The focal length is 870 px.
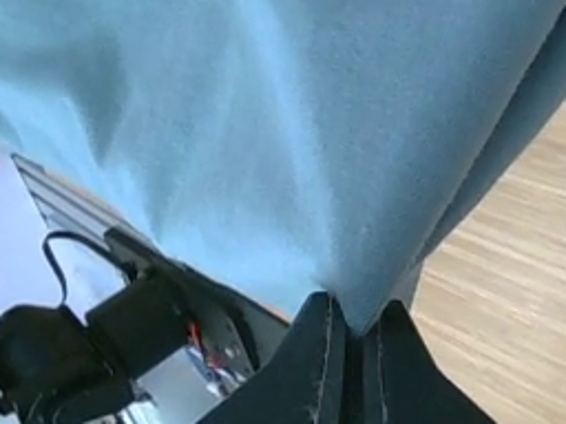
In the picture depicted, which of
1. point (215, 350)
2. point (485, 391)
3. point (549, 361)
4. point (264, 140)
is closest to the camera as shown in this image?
point (264, 140)

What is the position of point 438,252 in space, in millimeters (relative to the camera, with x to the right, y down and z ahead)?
(64, 17, 349)

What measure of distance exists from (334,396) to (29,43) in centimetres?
19.4

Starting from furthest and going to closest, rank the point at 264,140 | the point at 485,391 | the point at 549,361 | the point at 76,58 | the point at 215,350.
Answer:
1. the point at 215,350
2. the point at 485,391
3. the point at 549,361
4. the point at 76,58
5. the point at 264,140

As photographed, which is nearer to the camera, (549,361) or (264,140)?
(264,140)

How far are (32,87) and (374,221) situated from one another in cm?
14.9

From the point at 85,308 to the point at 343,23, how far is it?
821mm

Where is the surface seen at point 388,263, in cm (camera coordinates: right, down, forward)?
(1.7, 0.8, 13.8)

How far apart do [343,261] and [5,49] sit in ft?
0.53

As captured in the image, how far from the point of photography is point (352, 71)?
0.17m

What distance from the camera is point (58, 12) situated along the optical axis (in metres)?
0.26

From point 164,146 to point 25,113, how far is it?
0.211ft

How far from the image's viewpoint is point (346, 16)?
0.17 m

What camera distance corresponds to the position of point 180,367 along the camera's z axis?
79.0 cm

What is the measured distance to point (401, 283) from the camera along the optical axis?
0.14 metres

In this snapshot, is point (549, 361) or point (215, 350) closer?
point (549, 361)

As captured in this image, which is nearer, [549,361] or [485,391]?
[549,361]

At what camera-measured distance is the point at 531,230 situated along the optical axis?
0.29 meters

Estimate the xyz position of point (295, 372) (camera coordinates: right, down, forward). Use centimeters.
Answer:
(0.2, 1.9, 10.2)

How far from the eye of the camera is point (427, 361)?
0.348ft

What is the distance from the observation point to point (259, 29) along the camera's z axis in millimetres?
191

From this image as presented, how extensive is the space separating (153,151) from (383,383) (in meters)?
0.14

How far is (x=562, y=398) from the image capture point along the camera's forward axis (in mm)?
332
